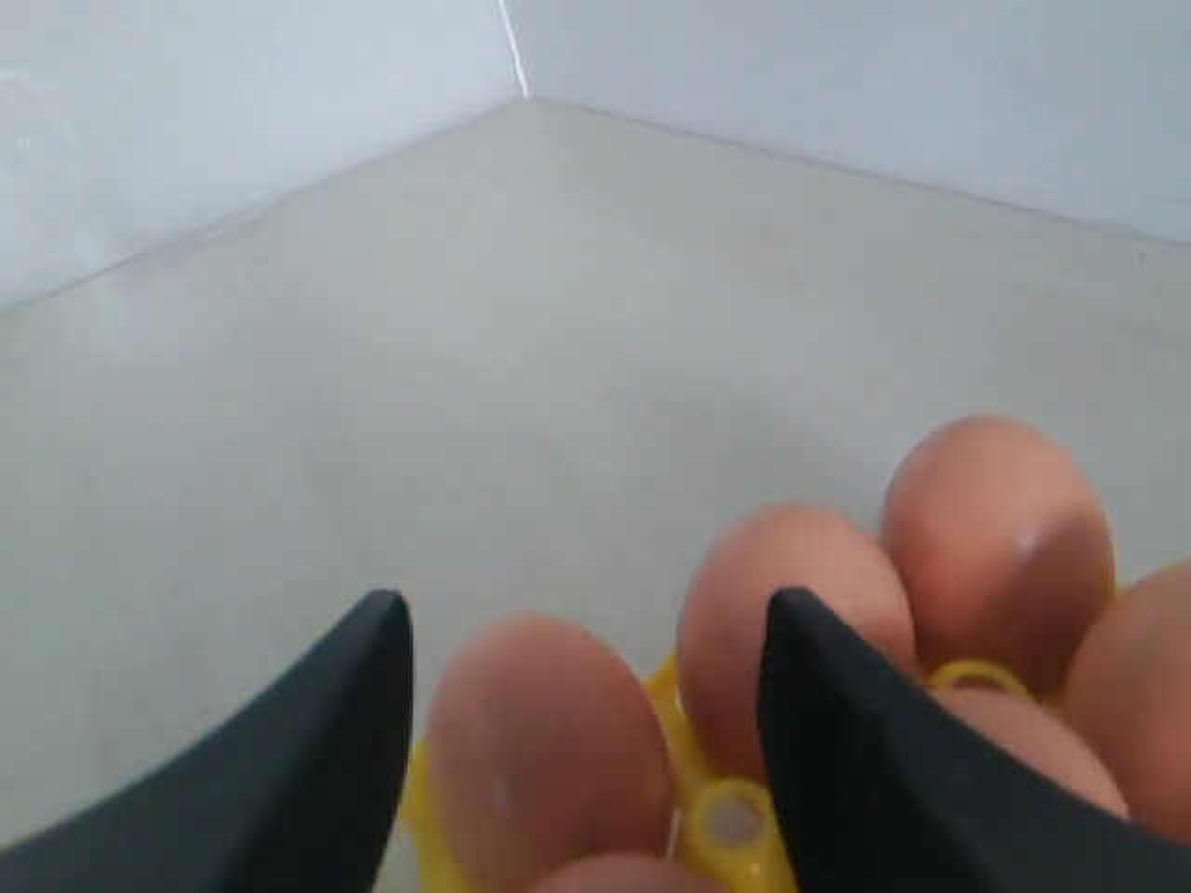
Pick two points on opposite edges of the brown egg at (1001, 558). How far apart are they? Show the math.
Real size ≈ 5.1 cm
Edge pixels: (956, 423), (1048, 694)
Size in the image = √((1048 − 956)² + (694 − 423)²) = 286 px
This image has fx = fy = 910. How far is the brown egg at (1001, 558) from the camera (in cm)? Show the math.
Depth = focal length × real size ÷ size in the image = 910 × 5.1 ÷ 286 = 16.2 cm
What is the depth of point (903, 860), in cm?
7.1
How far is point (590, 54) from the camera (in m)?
0.619
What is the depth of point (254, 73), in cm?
62.4
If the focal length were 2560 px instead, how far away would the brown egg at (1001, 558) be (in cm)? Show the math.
Depth = focal length × real size ÷ size in the image = 2560 × 5.1 ÷ 286 = 45.7 cm
